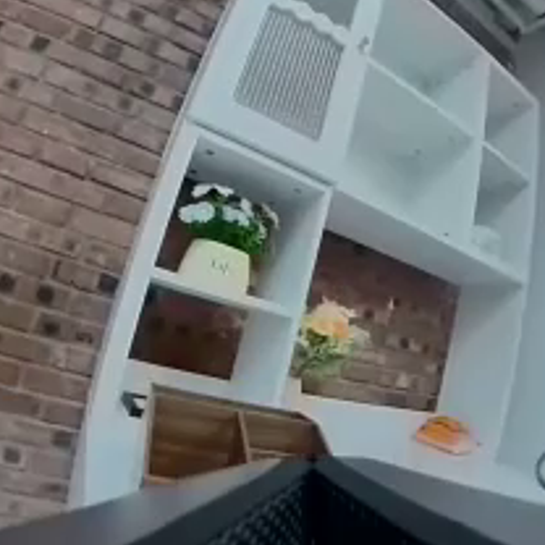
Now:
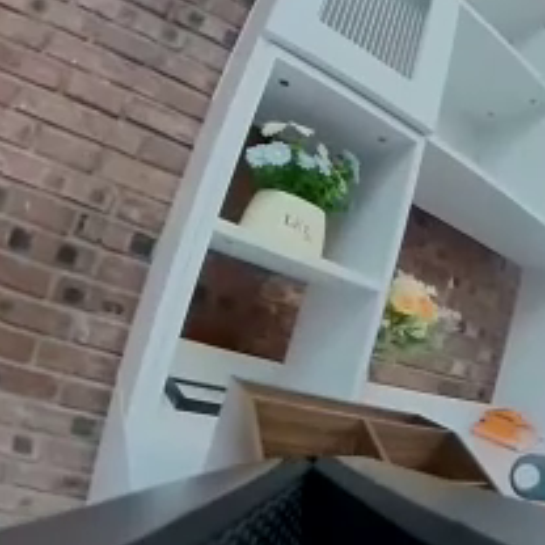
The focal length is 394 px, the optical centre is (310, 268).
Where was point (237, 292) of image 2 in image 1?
[191, 321]
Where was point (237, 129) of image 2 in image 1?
[169, 193]
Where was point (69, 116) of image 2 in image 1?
[43, 179]
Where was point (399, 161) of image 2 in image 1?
[310, 209]
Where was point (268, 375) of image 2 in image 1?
[220, 391]
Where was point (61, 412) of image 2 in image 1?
[44, 427]
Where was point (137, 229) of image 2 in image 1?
[103, 271]
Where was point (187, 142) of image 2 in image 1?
[142, 196]
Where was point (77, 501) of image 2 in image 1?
[60, 504]
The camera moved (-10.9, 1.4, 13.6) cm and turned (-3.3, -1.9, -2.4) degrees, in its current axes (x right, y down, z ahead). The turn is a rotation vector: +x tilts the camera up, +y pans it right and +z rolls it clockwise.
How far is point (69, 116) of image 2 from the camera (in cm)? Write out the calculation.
Match in image 1: (43, 179)
Lens distortion: too large to triangulate
Depth by eye ≈ 62.4 cm
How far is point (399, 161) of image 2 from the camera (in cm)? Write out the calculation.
Match in image 1: (310, 209)
Lens distortion: small
Corrected for the turn = (310, 209) rotated by (3.3, 1.9, 2.4) degrees = (326, 186)
Disparity in x = 326 - 399 = -73 px
Pixels from centre = 326 - 310 = 16 px
Depth = (focal length × move right - pixels from centre × move ahead) / disparity = (394 × (-10.9) - 16 × 13.6) / (-73) = (-4294.6 - 217.6) / (-73) = -4512.2 / (-73) = 61.8 cm
